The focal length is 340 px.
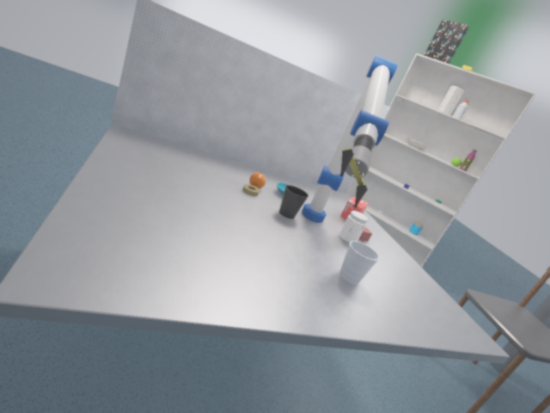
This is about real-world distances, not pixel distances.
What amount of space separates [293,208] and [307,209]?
0.099m

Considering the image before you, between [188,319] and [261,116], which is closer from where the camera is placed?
[188,319]

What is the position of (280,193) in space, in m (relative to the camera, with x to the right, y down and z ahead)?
(0.023, -0.054, 1.372)

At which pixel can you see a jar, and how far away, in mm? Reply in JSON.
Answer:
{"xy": [353, 227], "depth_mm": 1177}

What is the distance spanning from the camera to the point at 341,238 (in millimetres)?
1215

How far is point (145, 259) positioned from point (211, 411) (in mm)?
758

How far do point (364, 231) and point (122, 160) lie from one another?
881 mm

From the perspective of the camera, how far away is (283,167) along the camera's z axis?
5.568 feet

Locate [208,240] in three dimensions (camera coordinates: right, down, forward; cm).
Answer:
(-16.9, 8.6, 86.1)

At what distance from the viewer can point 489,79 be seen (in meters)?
2.372

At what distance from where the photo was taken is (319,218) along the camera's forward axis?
125.1 cm

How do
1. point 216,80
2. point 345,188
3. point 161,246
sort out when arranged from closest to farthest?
point 161,246, point 216,80, point 345,188

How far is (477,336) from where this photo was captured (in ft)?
3.135

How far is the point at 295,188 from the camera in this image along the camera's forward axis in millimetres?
1225

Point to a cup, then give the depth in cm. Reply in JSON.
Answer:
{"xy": [292, 201], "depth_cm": 115.8}

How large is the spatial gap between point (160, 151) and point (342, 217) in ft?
2.546

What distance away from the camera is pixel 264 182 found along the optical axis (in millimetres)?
1313

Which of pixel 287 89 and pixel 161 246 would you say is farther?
pixel 287 89

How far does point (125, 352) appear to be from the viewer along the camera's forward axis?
124.0 centimetres
